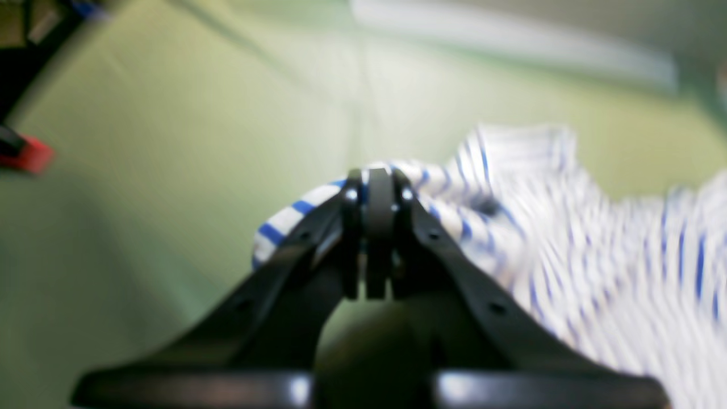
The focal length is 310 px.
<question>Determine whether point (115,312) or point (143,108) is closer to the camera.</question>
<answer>Point (115,312)</answer>
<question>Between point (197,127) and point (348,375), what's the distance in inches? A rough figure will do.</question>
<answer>11 inches</answer>
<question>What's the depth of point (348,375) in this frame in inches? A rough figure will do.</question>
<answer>8 inches</answer>
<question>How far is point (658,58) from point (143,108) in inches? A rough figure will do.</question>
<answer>30 inches</answer>
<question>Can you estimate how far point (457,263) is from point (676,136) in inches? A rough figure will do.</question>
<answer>20 inches</answer>
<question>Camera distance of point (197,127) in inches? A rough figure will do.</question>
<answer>12 inches</answer>
